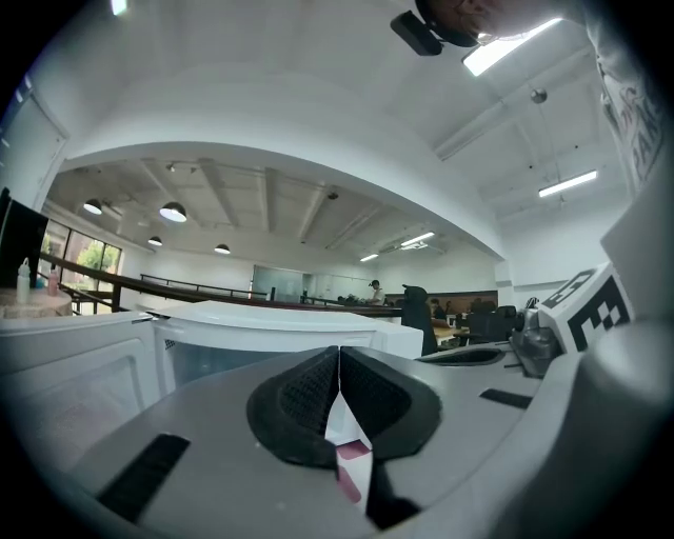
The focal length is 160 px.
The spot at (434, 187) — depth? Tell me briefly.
1.98 m or so.
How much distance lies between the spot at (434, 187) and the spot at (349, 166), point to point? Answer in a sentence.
They're about 1.46 m apart.
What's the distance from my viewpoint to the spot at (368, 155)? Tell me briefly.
Somewhere near 1.53 m.
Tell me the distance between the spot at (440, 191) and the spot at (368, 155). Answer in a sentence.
My estimate is 1.36 m.
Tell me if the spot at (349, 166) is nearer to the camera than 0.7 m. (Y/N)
N.
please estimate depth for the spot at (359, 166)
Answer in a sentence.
The depth is 1.44 m.
